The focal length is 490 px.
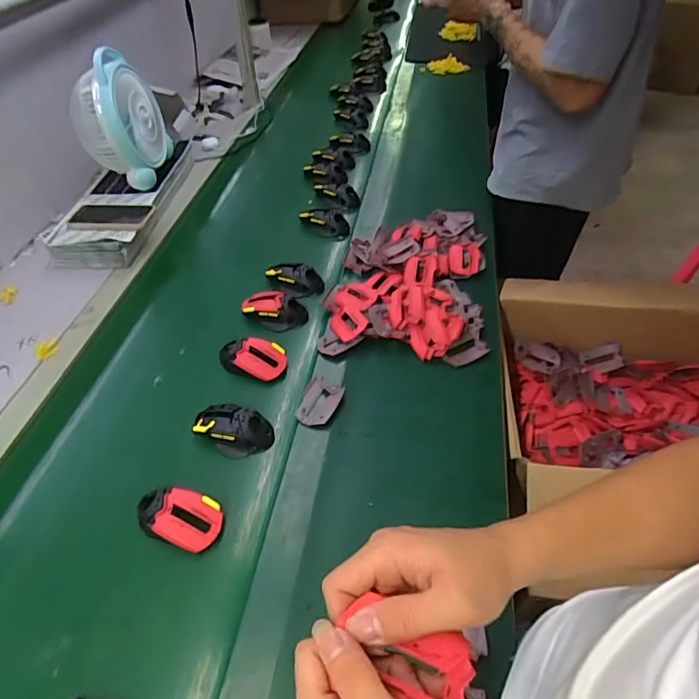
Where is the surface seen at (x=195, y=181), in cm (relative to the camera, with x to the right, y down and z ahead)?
(-37.3, -40.7, 117.7)

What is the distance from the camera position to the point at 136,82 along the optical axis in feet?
3.274

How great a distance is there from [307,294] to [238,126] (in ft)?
2.499

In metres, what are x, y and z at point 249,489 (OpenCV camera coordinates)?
(-0.133, 0.186, 0.648)

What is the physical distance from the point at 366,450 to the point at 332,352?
18.3 centimetres

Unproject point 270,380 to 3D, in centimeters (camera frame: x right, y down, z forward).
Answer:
(-12.4, 4.8, 76.4)

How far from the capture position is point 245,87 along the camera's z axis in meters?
1.478

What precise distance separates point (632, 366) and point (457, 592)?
2.895 feet

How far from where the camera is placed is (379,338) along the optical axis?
0.798 meters

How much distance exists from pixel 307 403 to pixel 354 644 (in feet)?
1.559

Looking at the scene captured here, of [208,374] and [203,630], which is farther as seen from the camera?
[208,374]

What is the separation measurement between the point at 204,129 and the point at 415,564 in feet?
4.522

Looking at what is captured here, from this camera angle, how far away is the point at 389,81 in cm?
159.6

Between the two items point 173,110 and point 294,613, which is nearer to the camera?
point 294,613

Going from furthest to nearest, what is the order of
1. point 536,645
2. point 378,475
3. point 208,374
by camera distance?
point 208,374 > point 378,475 > point 536,645

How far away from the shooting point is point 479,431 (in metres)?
0.709

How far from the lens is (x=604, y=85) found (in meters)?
0.825

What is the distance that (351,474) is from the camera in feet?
2.164

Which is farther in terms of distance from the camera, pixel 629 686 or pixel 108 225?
pixel 108 225

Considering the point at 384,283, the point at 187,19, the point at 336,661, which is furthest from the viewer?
the point at 187,19

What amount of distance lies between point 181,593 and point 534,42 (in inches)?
38.76

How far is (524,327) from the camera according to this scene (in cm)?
96.3

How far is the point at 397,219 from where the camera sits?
4.224 feet
